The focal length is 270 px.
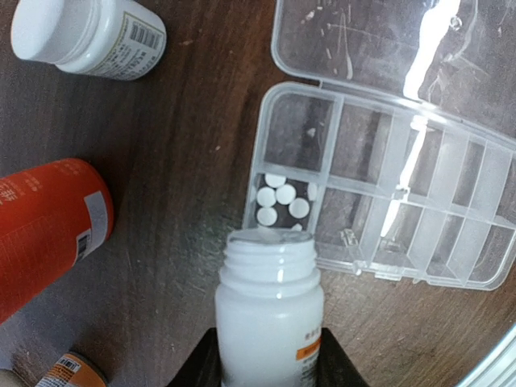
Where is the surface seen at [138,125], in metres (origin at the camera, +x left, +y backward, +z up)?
(0.058, -0.114, 0.035)

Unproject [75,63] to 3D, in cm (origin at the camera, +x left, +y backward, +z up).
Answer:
(6.2, -6.6, 4.5)

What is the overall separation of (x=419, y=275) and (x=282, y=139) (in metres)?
0.086

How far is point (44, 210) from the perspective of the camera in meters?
0.083

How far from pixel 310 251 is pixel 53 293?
0.212 meters

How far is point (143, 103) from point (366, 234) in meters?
0.115

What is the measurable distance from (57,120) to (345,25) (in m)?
0.154

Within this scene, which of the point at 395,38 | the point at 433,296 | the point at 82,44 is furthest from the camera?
the point at 433,296

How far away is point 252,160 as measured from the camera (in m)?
0.109

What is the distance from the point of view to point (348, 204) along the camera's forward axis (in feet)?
0.364

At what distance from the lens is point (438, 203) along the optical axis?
105 millimetres

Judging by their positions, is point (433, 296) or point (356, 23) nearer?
point (356, 23)

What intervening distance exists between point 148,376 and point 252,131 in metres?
0.202

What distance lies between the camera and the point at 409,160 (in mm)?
102

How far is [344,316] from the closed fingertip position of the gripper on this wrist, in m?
0.055

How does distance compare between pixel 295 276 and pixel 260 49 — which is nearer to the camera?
pixel 295 276

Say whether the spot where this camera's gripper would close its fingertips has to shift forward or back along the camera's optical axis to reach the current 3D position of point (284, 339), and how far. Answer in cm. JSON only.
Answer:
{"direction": "back", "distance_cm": 3.0}

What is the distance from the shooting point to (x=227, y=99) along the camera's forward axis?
10.6 centimetres

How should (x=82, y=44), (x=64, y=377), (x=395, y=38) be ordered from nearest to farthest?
(x=82, y=44) < (x=395, y=38) < (x=64, y=377)

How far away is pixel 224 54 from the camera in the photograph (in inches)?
3.93

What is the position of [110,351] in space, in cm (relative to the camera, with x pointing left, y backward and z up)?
(12.5, -17.3, -12.1)

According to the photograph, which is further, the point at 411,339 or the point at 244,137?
the point at 411,339

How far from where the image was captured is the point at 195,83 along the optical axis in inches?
4.14

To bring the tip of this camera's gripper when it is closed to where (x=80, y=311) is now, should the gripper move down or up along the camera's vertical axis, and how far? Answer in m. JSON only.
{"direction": "down", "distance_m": 0.031}

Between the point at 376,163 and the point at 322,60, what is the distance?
0.153 feet

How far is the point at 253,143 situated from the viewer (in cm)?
11.0

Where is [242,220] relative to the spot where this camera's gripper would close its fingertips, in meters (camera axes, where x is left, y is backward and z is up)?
(0.011, -0.028, 0.045)
